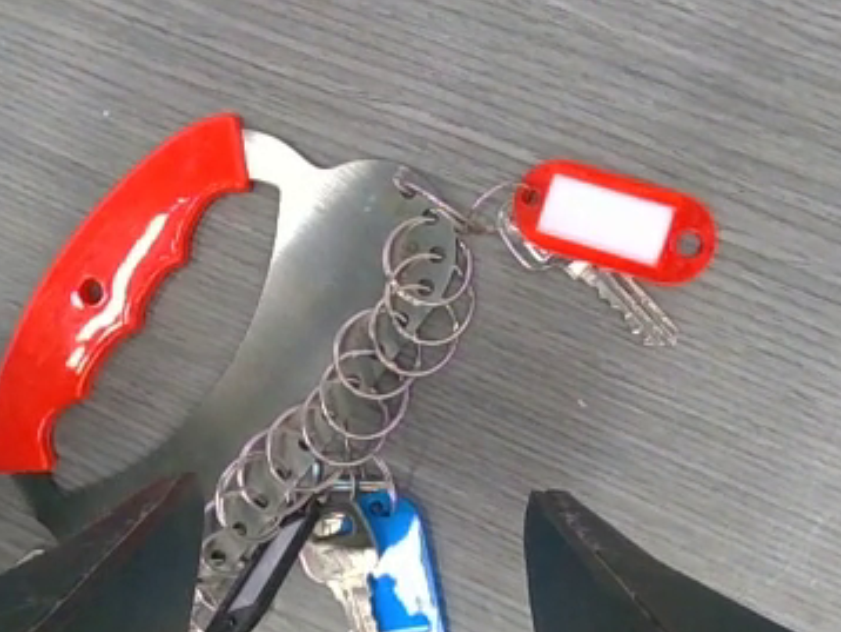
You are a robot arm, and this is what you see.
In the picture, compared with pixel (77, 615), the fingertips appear higher.
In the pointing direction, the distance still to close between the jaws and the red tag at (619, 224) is 86 millimeters.
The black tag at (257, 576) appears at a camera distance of 237 millimeters.
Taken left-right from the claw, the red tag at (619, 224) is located 59 millimeters to the right.
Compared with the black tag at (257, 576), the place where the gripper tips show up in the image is higher.
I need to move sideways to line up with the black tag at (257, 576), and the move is 28 millimeters to the left.
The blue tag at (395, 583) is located 91 millimeters from the end effector's fingertips.
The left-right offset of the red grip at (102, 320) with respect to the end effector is 69 millimeters to the left.
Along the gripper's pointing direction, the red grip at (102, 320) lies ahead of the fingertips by 87 millimeters.
